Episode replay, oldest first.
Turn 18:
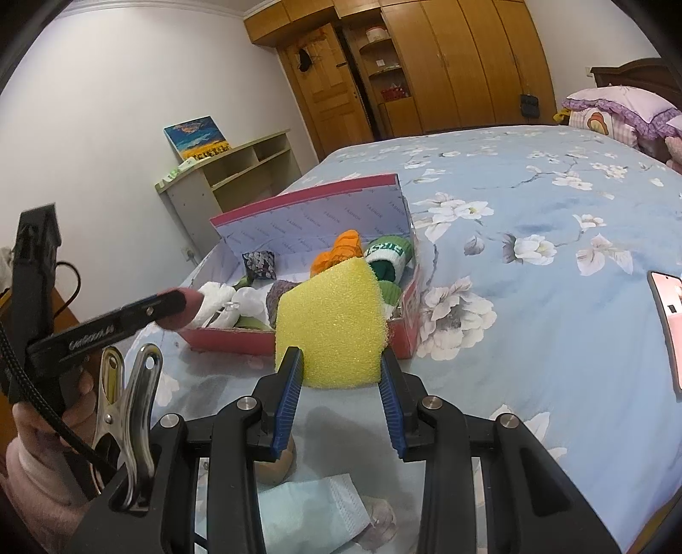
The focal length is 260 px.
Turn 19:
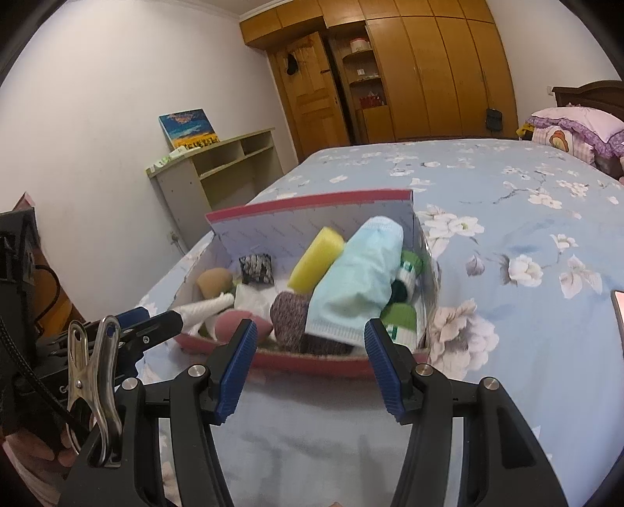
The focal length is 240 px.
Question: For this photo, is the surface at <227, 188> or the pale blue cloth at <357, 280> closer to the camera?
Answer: pale blue cloth at <357, 280>

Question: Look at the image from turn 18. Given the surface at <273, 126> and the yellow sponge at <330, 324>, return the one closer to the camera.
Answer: yellow sponge at <330, 324>

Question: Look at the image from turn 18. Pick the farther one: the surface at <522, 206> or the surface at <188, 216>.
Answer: surface at <188, 216>

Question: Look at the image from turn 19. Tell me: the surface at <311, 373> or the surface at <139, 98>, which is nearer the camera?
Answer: surface at <311, 373>

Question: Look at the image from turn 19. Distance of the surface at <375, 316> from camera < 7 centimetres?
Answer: no

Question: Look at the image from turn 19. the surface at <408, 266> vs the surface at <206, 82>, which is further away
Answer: surface at <206, 82>

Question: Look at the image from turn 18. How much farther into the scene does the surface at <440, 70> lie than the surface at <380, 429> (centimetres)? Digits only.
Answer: 164.1

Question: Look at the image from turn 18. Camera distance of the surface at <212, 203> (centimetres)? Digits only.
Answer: 127.1

